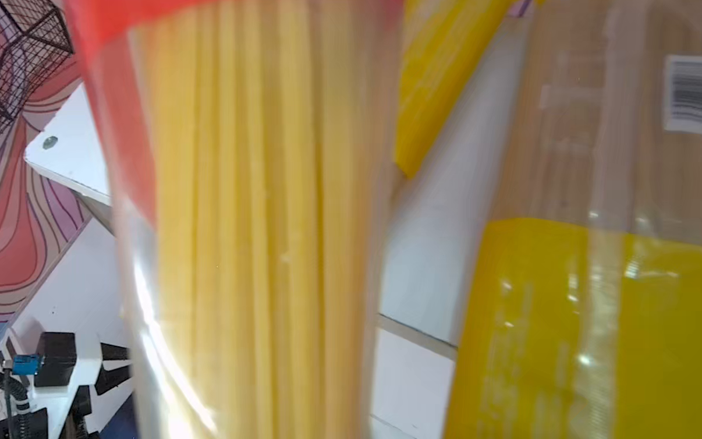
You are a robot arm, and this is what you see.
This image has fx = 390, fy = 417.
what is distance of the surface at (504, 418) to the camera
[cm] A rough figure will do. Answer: 14
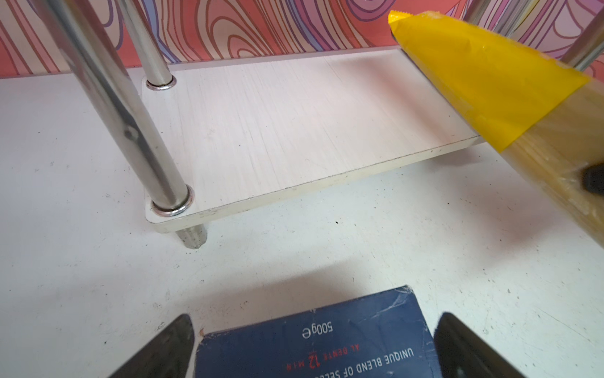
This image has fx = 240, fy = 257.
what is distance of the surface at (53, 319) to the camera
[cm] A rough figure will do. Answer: 20
